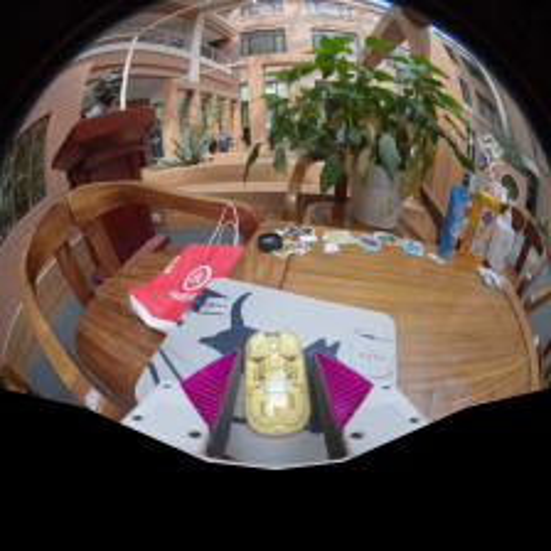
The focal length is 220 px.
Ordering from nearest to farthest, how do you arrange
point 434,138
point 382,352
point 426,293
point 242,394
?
point 242,394
point 382,352
point 426,293
point 434,138

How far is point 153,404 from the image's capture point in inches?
2.93

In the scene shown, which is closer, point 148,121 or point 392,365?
point 392,365

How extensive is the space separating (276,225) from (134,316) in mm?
440

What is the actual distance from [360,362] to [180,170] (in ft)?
7.275

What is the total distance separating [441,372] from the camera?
173mm

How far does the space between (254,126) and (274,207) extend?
348.3 cm

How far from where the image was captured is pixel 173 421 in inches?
2.61

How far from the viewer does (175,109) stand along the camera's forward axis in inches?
137.28

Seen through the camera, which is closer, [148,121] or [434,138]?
[434,138]

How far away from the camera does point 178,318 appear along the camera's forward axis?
398 millimetres

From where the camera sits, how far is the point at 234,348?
0.221 meters

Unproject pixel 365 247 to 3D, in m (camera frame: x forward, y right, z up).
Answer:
(0.387, 0.172, 0.053)

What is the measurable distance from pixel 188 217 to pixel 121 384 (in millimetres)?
1653

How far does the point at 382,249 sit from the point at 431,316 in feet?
0.575

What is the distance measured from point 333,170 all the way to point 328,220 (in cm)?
30.1

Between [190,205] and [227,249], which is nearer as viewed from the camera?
[227,249]

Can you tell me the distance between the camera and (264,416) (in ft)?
0.481

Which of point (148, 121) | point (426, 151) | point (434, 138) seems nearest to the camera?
point (434, 138)

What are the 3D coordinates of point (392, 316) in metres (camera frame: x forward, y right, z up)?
(0.252, 0.154, -0.055)

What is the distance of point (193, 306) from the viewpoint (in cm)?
26.8

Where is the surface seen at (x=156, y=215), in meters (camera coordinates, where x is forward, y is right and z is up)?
(1.745, -1.123, 0.559)

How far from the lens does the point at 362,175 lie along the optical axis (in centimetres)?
65.8
